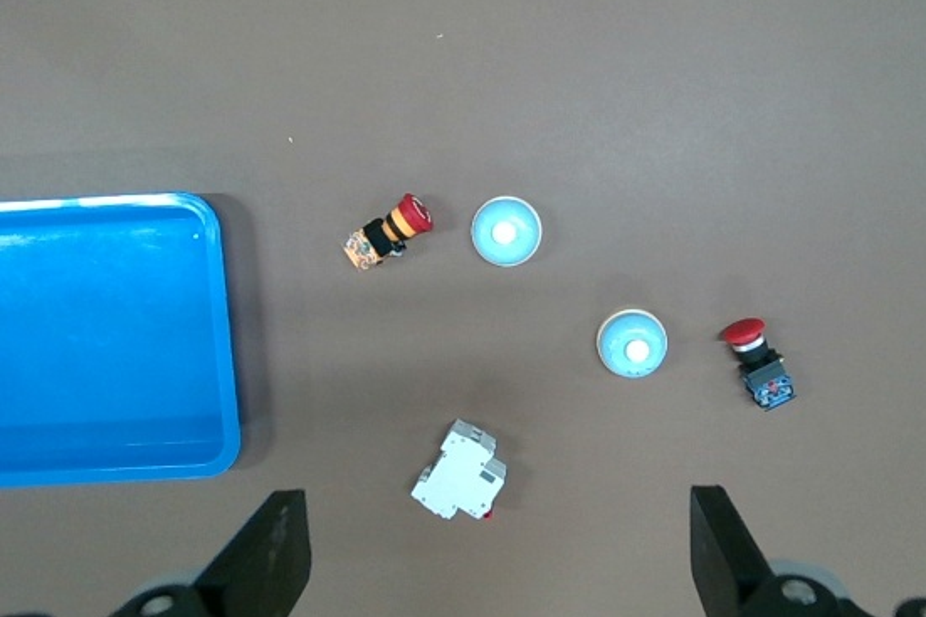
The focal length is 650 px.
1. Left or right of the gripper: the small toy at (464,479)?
left
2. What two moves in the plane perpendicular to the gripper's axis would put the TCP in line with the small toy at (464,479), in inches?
left 2.2 inches, down 7.2 inches
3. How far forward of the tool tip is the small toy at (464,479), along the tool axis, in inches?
15.9 inches
